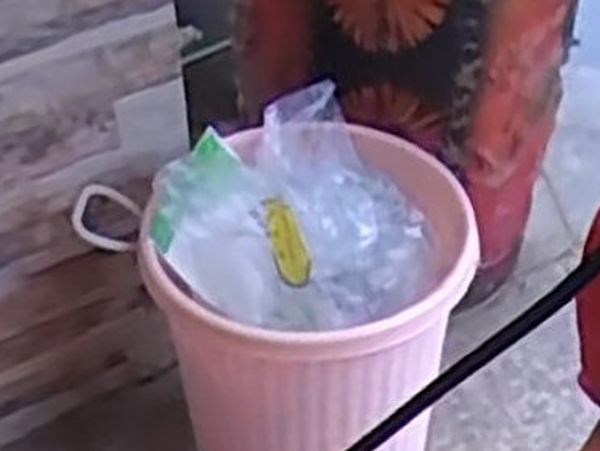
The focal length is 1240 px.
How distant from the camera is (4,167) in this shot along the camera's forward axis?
3.246 ft

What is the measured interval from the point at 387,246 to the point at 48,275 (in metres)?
0.31

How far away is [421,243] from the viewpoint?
0.97 meters

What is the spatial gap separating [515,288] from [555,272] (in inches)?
3.32

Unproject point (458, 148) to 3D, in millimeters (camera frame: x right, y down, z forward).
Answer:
(141, -68, 1120)

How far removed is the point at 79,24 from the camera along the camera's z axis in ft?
3.17

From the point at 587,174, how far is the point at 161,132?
65.0 cm

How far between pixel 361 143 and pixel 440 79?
0.342 ft

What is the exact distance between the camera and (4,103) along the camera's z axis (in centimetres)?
96.1

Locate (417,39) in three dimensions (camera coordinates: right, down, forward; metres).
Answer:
(0.097, -0.151, 1.039)

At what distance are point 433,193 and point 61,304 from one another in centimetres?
34.7

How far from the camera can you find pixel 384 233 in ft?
3.12

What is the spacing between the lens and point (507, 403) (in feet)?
3.92

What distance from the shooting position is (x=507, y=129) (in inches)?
44.35

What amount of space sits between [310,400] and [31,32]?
13.64 inches

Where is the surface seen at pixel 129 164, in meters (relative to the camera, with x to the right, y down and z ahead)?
(-0.146, -0.051, 1.069)

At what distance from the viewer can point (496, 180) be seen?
1178 mm

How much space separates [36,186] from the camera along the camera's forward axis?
1.02 m
